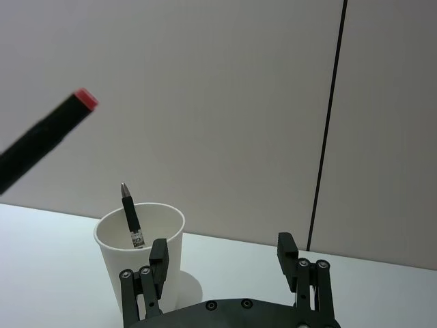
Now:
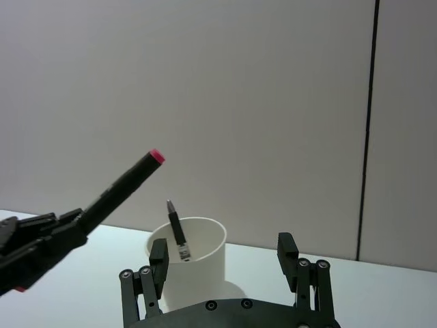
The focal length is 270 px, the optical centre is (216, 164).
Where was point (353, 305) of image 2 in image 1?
hidden
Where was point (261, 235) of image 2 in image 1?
[217, 224]
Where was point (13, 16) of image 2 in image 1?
out of view
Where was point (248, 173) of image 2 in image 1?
[209, 160]
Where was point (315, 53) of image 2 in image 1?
[286, 42]
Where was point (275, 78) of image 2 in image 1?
[244, 64]
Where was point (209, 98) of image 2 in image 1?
[174, 78]
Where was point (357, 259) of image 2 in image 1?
[307, 249]
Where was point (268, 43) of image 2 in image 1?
[240, 25]
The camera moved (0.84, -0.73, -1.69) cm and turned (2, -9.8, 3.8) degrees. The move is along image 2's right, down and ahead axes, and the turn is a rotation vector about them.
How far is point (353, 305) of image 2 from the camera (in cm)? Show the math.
In image 1: hidden, so can't triangulate
Depth by eye ≈ 31.8 cm
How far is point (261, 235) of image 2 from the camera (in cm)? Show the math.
In image 1: (217, 224)
Lens distortion: small
Corrected for the turn = (217, 224) rotated by (-2, 9.8, -3.8) degrees = (268, 233)
Parallax in x = 268 − 261 = 7 px, too small to triangulate
Depth by eye ≈ 44.2 cm
